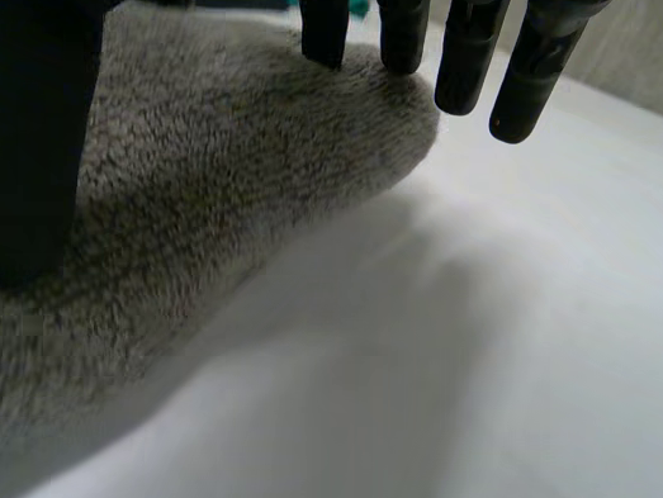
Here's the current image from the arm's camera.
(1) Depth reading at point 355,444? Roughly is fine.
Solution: 128 millimeters.
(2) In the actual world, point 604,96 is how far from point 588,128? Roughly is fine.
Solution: 175 millimeters.
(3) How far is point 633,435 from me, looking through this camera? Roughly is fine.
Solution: 155 millimeters.
